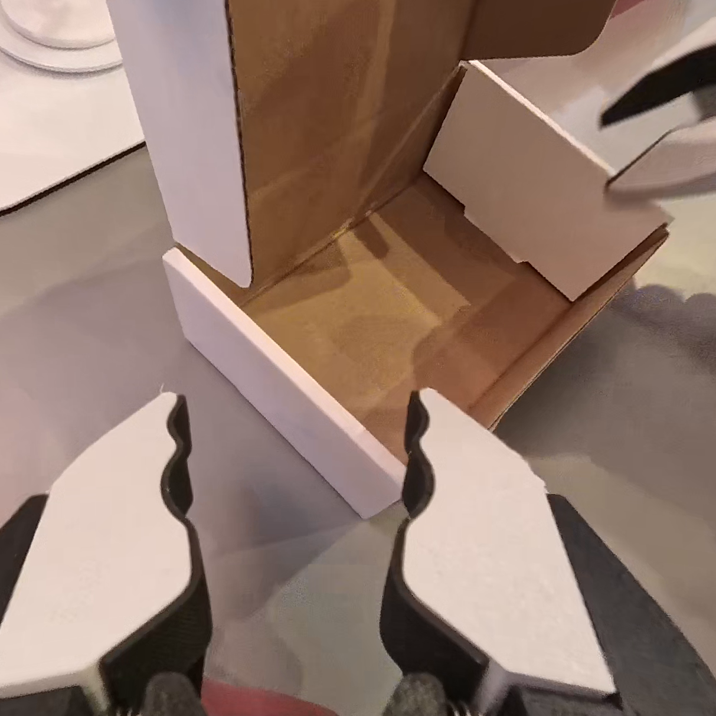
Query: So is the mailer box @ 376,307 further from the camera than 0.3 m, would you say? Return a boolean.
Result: false
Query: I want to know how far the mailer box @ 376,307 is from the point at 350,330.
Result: 0.017 m
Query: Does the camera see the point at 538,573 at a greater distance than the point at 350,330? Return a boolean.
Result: false
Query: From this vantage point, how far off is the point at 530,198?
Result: 0.230 m
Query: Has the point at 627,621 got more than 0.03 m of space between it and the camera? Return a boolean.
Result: true
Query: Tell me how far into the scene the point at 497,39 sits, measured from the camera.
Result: 0.201 m
